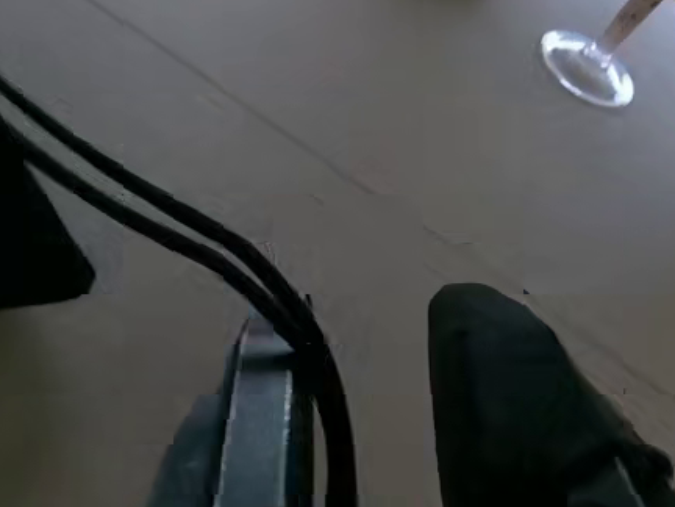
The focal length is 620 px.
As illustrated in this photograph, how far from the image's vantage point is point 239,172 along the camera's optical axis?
24.2 cm

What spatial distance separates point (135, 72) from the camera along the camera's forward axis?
25.3 centimetres

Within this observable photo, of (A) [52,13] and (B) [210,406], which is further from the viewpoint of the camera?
(A) [52,13]

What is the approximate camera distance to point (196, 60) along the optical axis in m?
0.27

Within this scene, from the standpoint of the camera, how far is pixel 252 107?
0.27m

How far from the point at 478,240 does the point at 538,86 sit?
5.86 inches

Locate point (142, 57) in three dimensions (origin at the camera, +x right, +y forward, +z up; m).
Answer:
(-0.083, 0.261, 0.084)

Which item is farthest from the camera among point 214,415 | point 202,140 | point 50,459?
point 202,140

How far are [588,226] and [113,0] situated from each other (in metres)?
0.25

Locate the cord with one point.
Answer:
(135, 219)

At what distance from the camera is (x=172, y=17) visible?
28.4cm

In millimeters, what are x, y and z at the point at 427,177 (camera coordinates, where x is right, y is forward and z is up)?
(41, 282, 34)

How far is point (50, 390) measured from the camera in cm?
16.2

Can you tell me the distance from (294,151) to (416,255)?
0.221ft

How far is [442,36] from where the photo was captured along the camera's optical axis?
365mm

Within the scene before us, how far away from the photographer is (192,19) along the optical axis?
28.8 cm

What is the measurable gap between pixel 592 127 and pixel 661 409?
17.9cm

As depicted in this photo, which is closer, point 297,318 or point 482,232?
point 297,318
